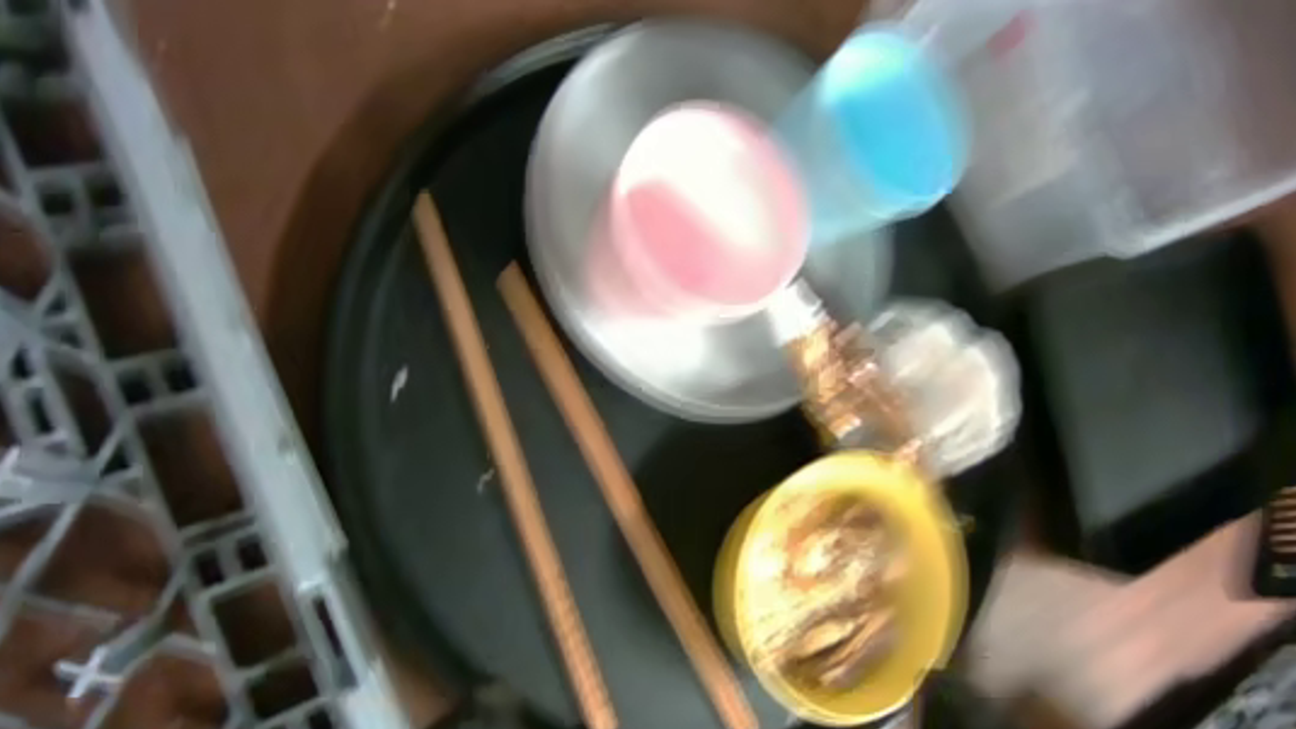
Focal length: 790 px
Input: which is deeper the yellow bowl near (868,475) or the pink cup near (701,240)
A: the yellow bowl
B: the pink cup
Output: A: the yellow bowl
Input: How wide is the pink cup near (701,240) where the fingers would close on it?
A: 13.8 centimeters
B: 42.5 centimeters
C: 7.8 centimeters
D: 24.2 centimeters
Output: C: 7.8 centimeters
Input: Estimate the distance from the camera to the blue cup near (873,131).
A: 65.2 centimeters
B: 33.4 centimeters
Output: B: 33.4 centimeters
